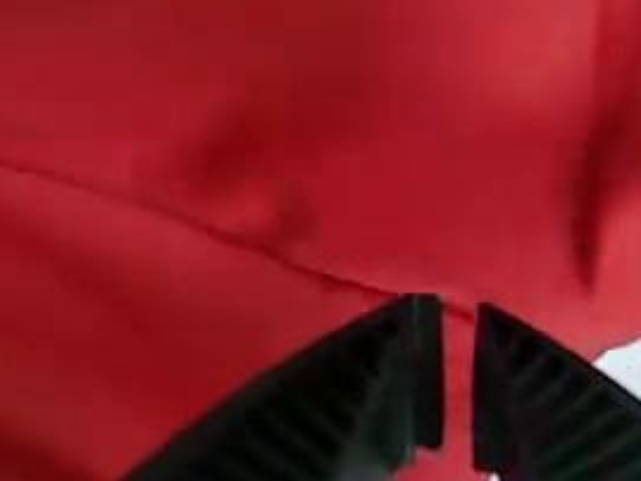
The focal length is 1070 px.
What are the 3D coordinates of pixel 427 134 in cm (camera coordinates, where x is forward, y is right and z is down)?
(16.2, 1.6, -1.6)

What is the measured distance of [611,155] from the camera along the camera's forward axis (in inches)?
6.30

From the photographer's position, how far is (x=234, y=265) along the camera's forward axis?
0.17 m

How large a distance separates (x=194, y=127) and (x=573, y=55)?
2.27 inches

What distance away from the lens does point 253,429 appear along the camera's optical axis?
108mm

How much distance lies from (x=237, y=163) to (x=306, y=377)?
56 mm

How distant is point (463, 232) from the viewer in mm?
165

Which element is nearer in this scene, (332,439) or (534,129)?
(332,439)

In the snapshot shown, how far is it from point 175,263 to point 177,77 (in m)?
0.03

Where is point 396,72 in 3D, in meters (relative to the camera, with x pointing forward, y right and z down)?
(0.158, 0.011, -0.025)

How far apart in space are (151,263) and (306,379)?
6.0cm

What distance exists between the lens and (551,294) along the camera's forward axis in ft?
0.54

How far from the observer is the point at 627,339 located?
170 mm

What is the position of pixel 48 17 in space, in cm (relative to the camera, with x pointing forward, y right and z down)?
(15.9, -3.8, -3.2)

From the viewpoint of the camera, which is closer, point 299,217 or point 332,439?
point 332,439

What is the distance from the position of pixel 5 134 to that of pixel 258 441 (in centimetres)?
7.9

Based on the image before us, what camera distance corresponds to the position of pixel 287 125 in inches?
6.40

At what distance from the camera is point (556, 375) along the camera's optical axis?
0.372 feet

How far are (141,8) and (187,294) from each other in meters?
0.04

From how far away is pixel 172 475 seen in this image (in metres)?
0.10
